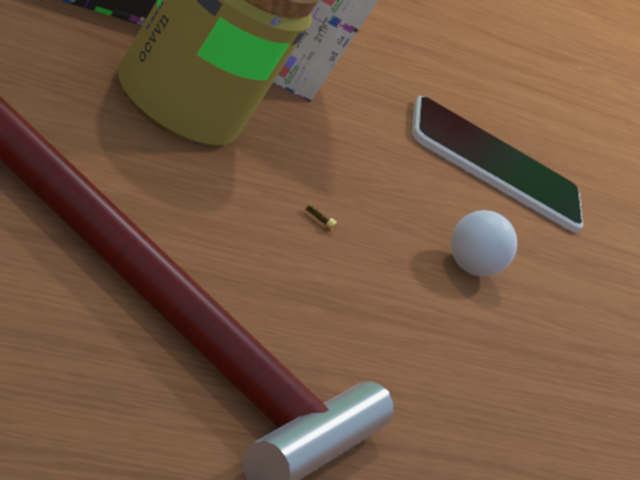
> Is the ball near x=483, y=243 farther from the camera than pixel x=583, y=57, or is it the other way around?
pixel x=583, y=57
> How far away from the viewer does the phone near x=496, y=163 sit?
~131.7 cm
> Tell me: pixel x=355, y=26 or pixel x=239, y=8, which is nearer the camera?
pixel x=239, y=8
